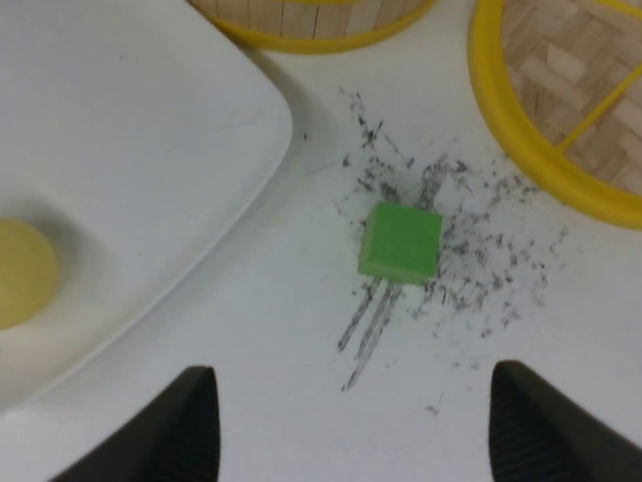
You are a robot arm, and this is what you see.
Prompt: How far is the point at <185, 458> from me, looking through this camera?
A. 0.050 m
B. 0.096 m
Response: B

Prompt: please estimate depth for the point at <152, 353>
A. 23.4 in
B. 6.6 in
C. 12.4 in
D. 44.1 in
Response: C

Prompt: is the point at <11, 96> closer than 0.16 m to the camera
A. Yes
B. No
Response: B

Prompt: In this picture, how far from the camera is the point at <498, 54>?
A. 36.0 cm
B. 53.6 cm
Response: A

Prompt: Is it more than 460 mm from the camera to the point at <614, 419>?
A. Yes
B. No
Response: B

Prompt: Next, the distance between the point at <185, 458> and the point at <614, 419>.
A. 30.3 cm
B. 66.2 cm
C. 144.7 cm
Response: A

